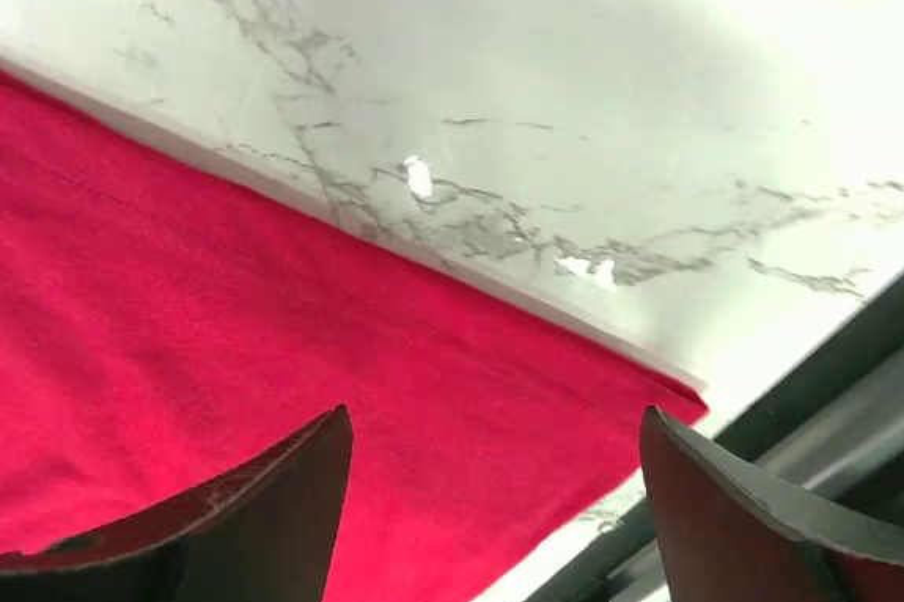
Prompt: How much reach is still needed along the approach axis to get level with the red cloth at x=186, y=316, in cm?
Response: For the fingertips to be even with the red cloth at x=186, y=316, the arm must advance 2.2 cm.

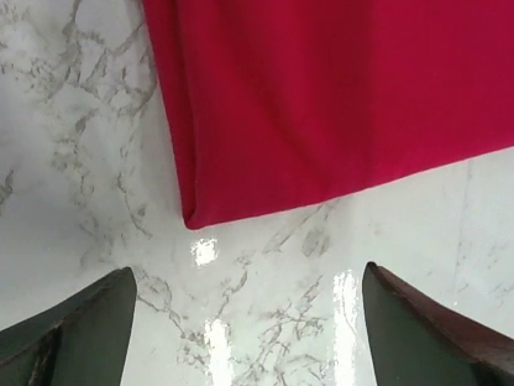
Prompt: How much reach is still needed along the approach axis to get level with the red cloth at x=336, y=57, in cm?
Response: For the fingertips to be even with the red cloth at x=336, y=57, the arm must advance 5.5 cm.

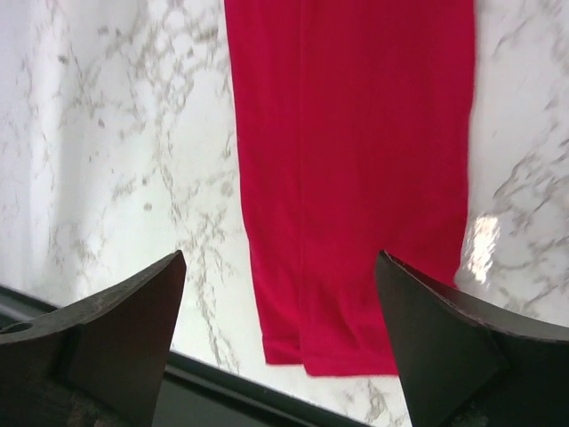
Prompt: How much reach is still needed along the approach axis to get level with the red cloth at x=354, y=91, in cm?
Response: For the fingertips to be even with the red cloth at x=354, y=91, the arm must advance 14.6 cm.

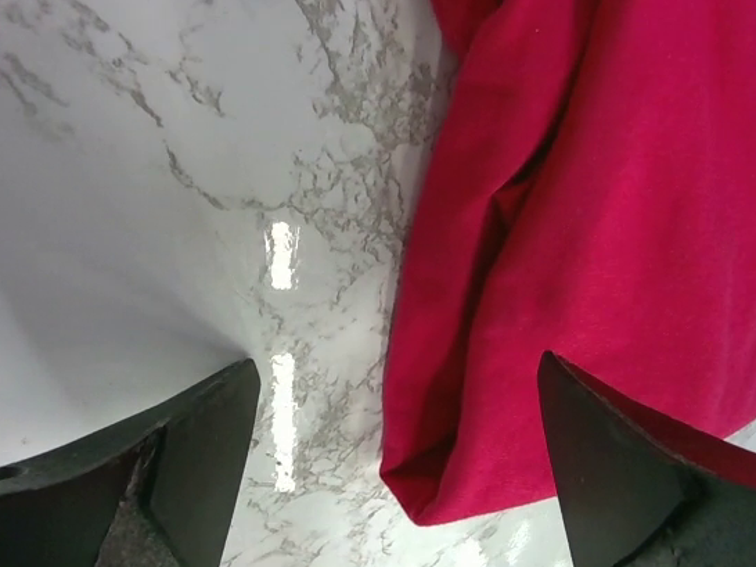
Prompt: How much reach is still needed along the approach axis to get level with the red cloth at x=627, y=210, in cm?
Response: For the fingertips to be even with the red cloth at x=627, y=210, the arm must advance 2.4 cm.

